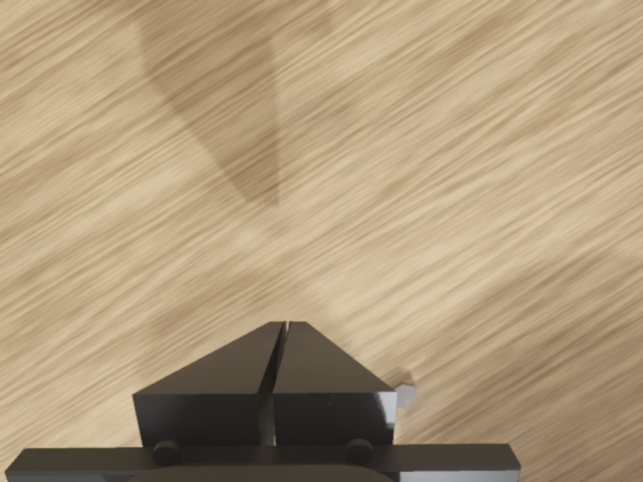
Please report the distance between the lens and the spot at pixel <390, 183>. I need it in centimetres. ~15.0 centimetres
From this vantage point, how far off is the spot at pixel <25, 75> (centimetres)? ~16.3 centimetres
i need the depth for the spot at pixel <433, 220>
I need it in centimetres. ~14.7 centimetres
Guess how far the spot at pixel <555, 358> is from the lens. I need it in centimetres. ~14.1 centimetres
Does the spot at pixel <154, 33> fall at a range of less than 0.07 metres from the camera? no
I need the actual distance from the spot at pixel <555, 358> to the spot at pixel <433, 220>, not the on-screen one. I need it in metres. ~0.068 metres
